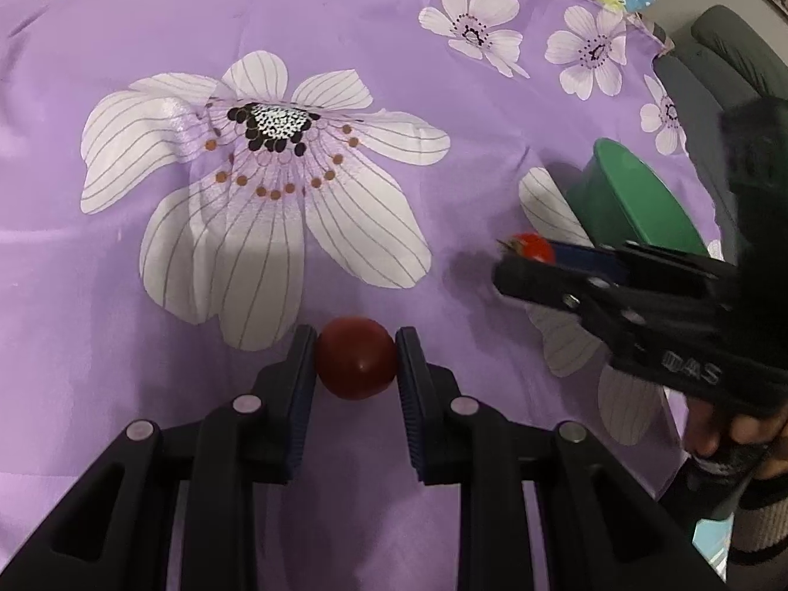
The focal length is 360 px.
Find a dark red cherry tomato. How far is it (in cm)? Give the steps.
Position in the image: (356, 357)
Endpoints: (355, 316), (355, 400)
Span in pixels = 400 − 316 = 84 px
True span ≈ 2.7 cm
Distance from the camera = focal length × true span / span in pixels = 360 × 2.7 / 84 = 11.6 cm
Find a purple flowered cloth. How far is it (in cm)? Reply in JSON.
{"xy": [124, 245], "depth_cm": 12.4}
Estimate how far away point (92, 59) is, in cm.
19.5
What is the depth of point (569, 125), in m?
0.478
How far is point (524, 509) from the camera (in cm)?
4.6
